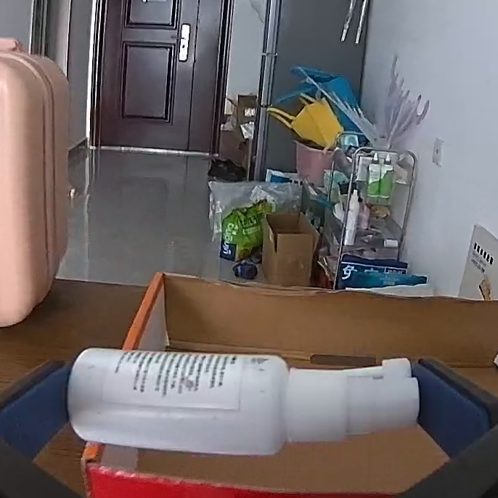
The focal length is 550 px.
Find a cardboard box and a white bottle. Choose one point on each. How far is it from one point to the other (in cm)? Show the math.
Cardboard box: at (289, 234), depth: about 224.6 cm
White bottle: at (232, 405), depth: about 13.0 cm
Gap in the image plane: about 19.2 cm
Depth gap = 224.6 - 13.0 = 211.6 cm
Straight-line distance = sqrt(gap in the image plane^2 + depth gap^2) = sqrt(19.2^2 + 211.6^2) = 212.5 cm
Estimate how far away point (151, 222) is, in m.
3.114
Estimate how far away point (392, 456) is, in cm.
35.0
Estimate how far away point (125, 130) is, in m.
4.688
